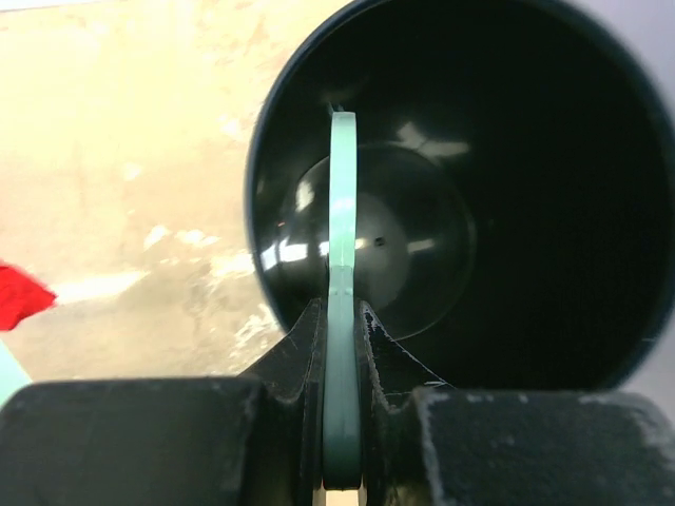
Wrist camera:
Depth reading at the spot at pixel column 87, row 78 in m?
0.42
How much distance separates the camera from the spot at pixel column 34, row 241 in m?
0.41
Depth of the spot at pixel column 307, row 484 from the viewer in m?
0.07
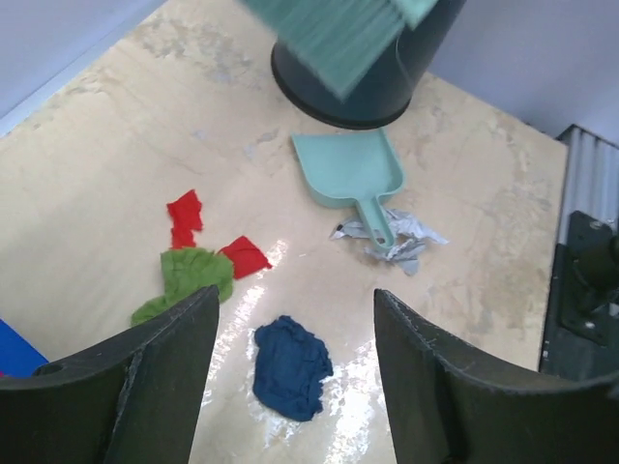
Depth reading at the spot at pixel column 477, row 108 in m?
0.65
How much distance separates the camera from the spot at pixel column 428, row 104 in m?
0.62
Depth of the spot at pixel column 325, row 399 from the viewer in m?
0.40
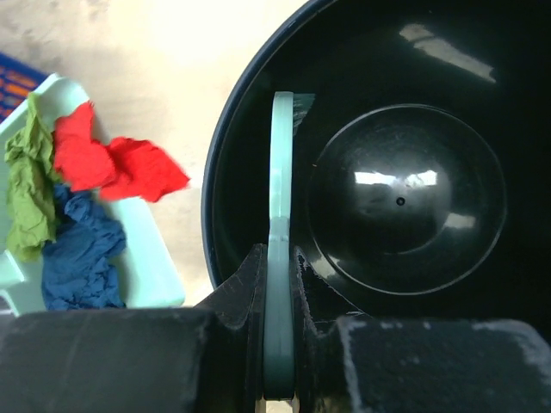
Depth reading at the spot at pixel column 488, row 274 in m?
0.21
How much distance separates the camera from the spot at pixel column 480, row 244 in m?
0.22
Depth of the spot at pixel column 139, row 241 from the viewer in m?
0.20
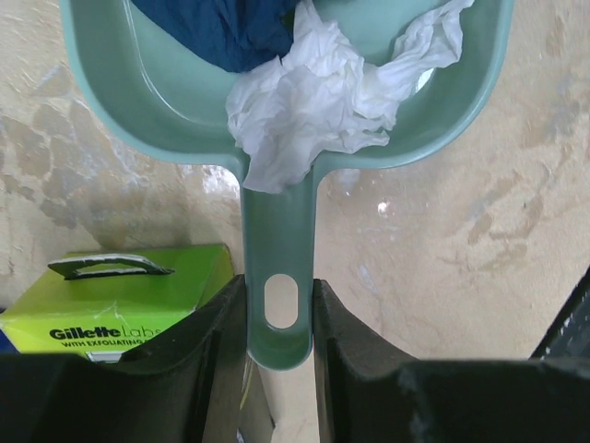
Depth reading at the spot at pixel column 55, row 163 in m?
0.18
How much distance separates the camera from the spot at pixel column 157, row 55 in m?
0.14
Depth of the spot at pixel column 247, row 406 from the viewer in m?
0.22
